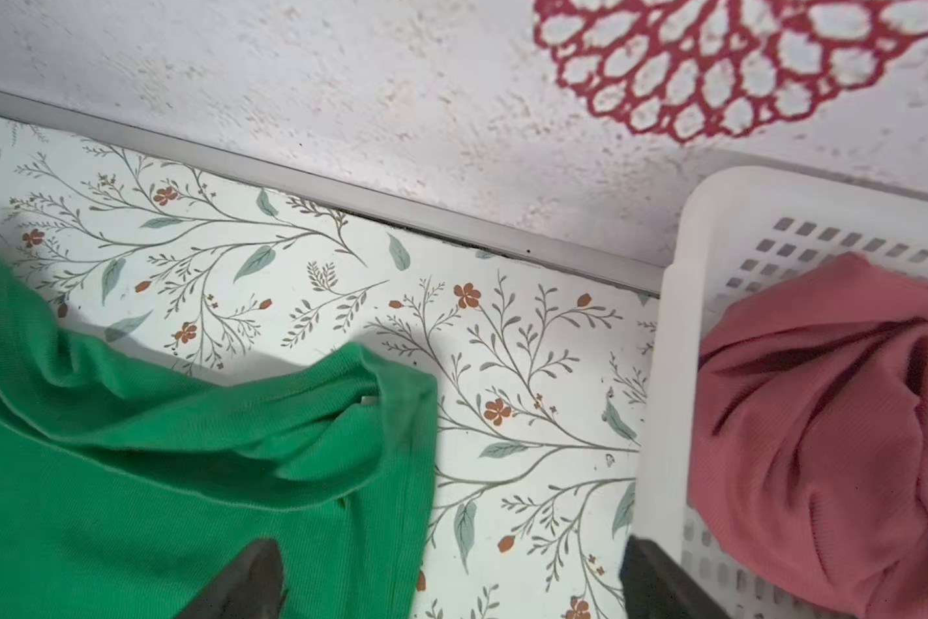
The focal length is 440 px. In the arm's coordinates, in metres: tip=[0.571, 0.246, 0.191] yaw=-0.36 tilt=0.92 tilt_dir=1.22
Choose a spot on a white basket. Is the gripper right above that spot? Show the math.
White basket: pixel (764, 224)
Where the gripper would land: (454, 552)
Error right in the picture ≈ 0.154 m
Error up in the picture ≈ 0.135 m
Picture right, in the arm's axes = (cos(yaw), sin(yaw)) = (cos(-0.36), sin(-0.36)) = (0.936, -0.352)
Picture up, in the arm's axes = (-sin(yaw), cos(yaw)) = (0.352, 0.936)
Move = error right × picture right + error up × picture up = 0.154 × (0.936, -0.352) + 0.135 × (0.352, 0.936) = (0.192, 0.072) m
Target = tip + move = (0.571, 0.246) + (0.192, 0.072) = (0.763, 0.318) m
Distance to move = √(0.192² + 0.072²) = 0.205 m
Lined up (within 0.02 m)? 0.205 ≥ 0.02, so no
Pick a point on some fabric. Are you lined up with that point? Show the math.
Fabric: pixel (885, 479)
Where the gripper would land: (454, 552)
Error right in the picture ≈ 0.192 m
Error up in the picture ≈ 0.026 m
Picture right, in the arm's axes = (cos(yaw), sin(yaw)) = (cos(-0.36), sin(-0.36)) = (0.936, -0.352)
Picture up, in the arm's axes = (-sin(yaw), cos(yaw)) = (0.352, 0.936)
Move = error right × picture right + error up × picture up = 0.192 × (0.936, -0.352) + 0.026 × (0.352, 0.936) = (0.189, -0.043) m
Target = tip + move = (0.571, 0.246) + (0.189, -0.043) = (0.760, 0.203) m
Distance to move = √(0.189² + (-0.043)²) = 0.194 m
Lined up (within 0.02 m)? 0.194 ≥ 0.02, so no
